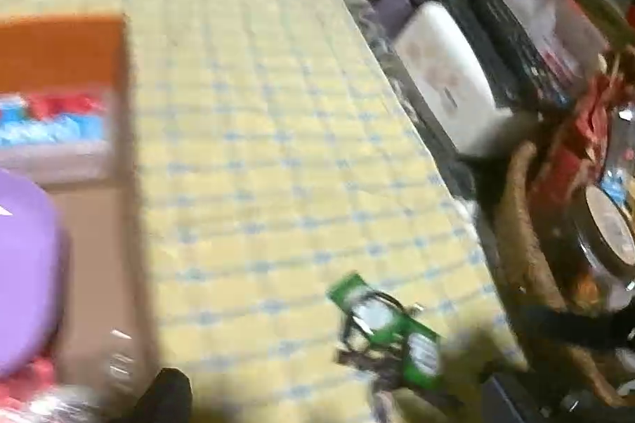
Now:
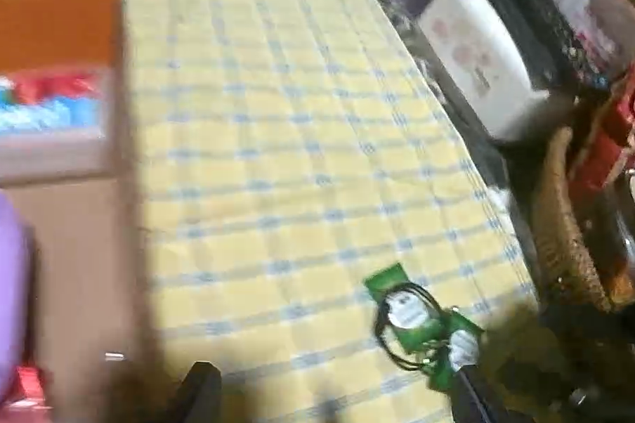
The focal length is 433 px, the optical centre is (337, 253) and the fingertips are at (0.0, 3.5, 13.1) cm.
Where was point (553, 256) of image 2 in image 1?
[512, 261]
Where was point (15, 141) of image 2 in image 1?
[32, 151]
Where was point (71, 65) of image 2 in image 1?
[79, 87]
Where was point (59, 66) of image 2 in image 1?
[68, 87]
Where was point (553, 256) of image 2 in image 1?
[512, 260]
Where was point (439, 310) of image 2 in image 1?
[403, 311]
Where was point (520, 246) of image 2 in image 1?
[483, 252]
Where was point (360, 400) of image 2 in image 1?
[330, 387]
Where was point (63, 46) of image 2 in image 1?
[72, 70]
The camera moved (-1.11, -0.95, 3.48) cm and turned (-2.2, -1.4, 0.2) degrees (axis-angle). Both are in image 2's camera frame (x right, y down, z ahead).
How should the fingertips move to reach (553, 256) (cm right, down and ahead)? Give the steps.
In image 1: (512, 261)
Lens distortion: too large to triangulate
Depth by eye ≈ 30.5 cm
Right of the camera ≈ 16.7 cm
Down from the camera ≈ 0.3 cm
From the fingertips = (right, down, depth) - fingertips = (16.7, 0.3, 30.5) - (0.0, 3.5, 13.1) = (16.7, -3.2, 17.4) cm
Between the fingers? no
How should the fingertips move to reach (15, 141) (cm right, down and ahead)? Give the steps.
In image 1: (32, 151)
Lens distortion: too large to triangulate
Depth by eye ≈ 17.8 cm
Right of the camera ≈ -17.1 cm
Down from the camera ≈ -5.9 cm
From the fingertips = (right, down, depth) - fingertips = (-17.1, -5.9, 17.8) - (0.0, 3.5, 13.1) = (-17.1, -9.4, 4.7) cm
Between the fingers? no
